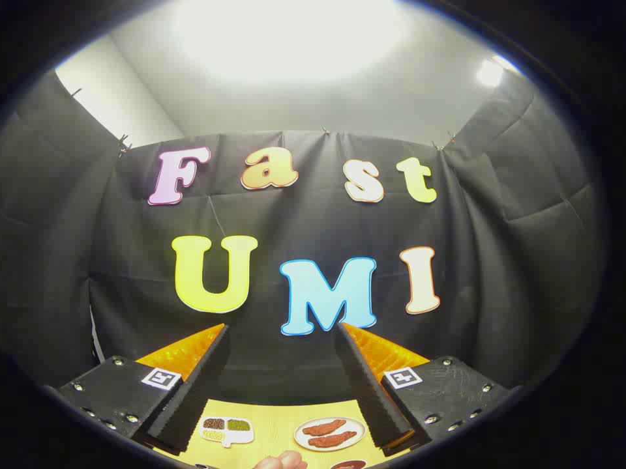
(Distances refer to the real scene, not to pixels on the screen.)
The distance of pixel (x=276, y=141) from pixel (x=332, y=344) is about 96 cm.
Seen from the camera, of pixel (x=188, y=96) and pixel (x=254, y=303) the further one is pixel (x=188, y=96).
Pixel (x=220, y=122) has a depth from the camera of 178 cm.
Out of pixel (x=276, y=141) and pixel (x=134, y=260), closest to the camera is pixel (x=134, y=260).
The z-distance from the camera to pixel (x=236, y=348) is 56 cm.
From the viewpoint of this photo, pixel (x=332, y=344) is 62 cm away.
From pixel (x=254, y=303) to pixel (x=236, y=348) it is 19 cm.
